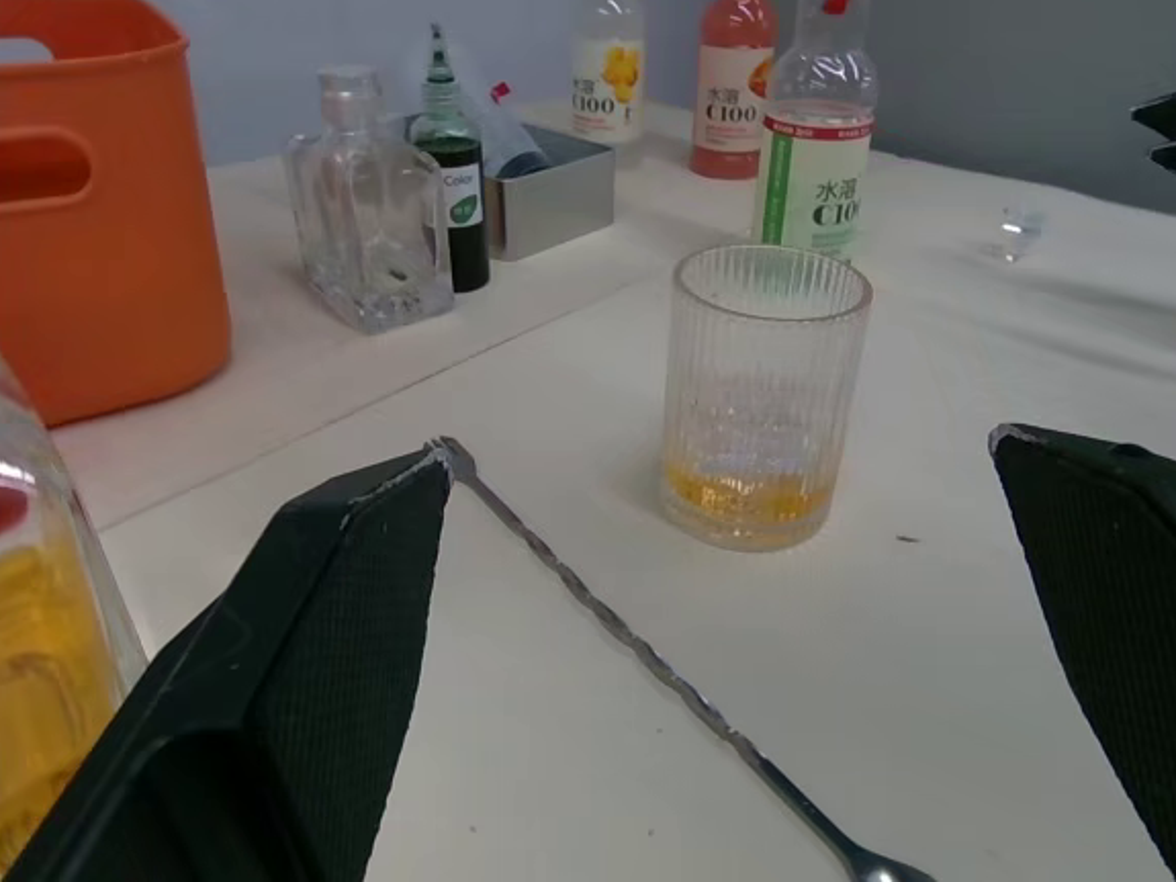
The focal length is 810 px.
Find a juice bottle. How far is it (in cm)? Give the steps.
Pixel: (737, 52)
Edge pixels: (702, 43), (771, 49)
Size in the image = sqrt((771 - 702)^2 + (49 - 43)^2) = 69 px
Physical size: about 5.6 cm
Depth = focal length * physical size / size in the image = 810 * 5.6 / 69 = 65.7 cm
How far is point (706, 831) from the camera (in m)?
0.206
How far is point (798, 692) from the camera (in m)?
0.244
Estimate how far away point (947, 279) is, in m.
0.524
